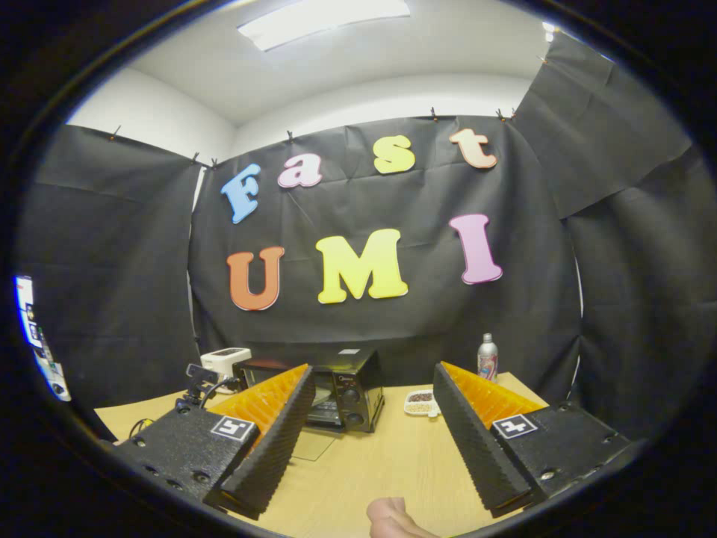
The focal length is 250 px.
depth of the point at [343, 214]: 1029 mm
the point at [344, 178] distance from lens: 1068 mm
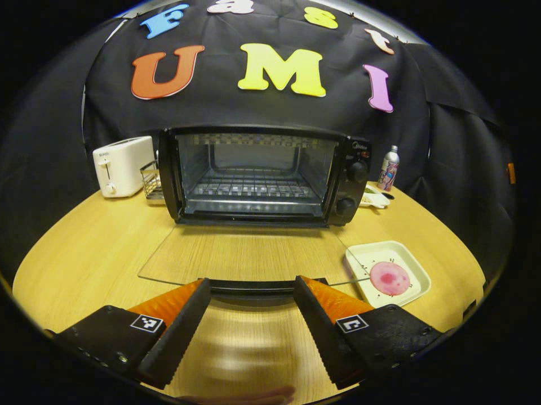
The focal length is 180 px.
depth of the point at [233, 98]: 510 mm
the point at [315, 133] distance from lens: 232 mm
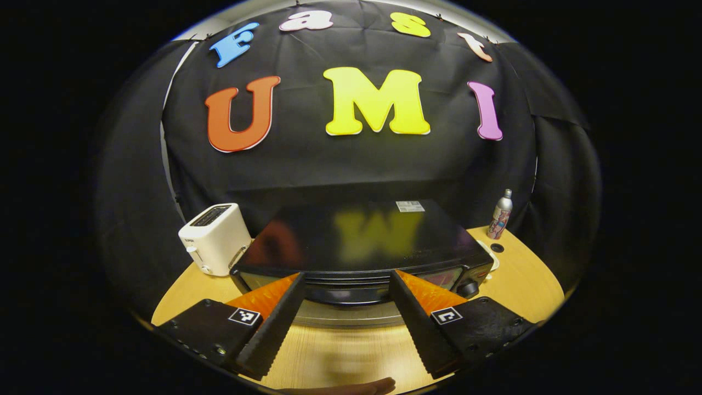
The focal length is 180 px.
depth of the point at [275, 305]: 83 mm
the point at [487, 134] distance from lens: 446 mm
